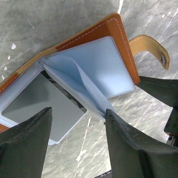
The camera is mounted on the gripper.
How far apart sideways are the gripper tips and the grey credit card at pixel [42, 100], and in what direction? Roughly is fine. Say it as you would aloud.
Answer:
Left: thirty-five millimetres
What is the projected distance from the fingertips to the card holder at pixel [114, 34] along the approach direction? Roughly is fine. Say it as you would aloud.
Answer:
Forty-one millimetres
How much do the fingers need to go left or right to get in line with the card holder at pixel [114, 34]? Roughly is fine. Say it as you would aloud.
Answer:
Right: thirty millimetres
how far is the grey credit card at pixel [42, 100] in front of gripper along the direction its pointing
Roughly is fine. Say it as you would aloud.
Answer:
Thirteen millimetres
